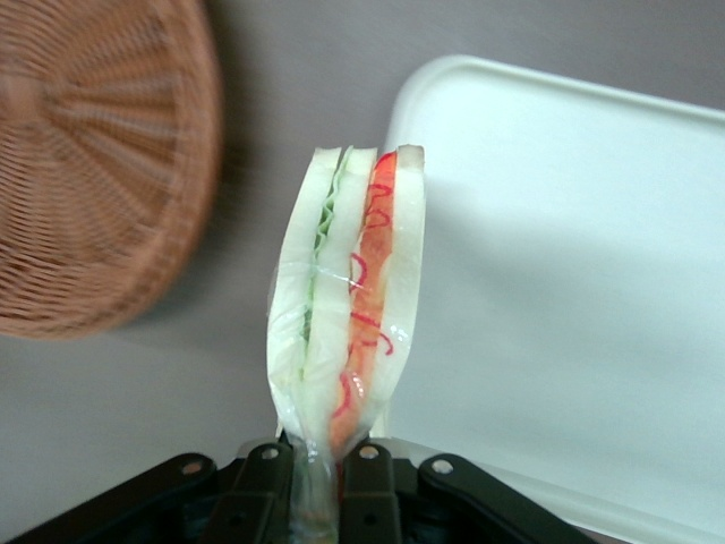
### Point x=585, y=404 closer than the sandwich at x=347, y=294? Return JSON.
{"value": false}

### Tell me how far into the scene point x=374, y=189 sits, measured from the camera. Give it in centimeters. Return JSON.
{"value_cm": 16.1}

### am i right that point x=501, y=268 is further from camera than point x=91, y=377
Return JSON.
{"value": false}

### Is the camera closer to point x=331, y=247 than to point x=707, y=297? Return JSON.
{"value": true}

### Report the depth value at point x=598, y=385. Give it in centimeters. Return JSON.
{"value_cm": 27.7}

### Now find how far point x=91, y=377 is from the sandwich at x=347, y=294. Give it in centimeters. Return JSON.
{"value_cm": 31.7}

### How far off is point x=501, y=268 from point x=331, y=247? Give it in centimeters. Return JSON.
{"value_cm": 15.3}

